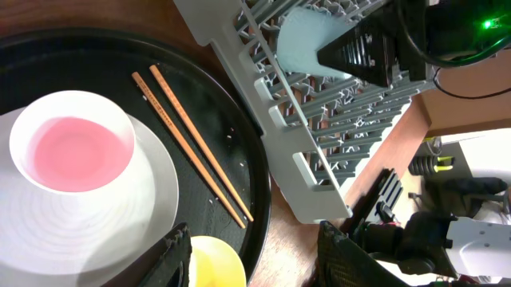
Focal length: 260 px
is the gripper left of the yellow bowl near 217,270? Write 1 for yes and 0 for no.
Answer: 0
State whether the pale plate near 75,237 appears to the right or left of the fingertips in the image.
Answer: Left
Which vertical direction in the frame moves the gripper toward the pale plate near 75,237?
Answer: Down
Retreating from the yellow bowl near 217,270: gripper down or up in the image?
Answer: Up
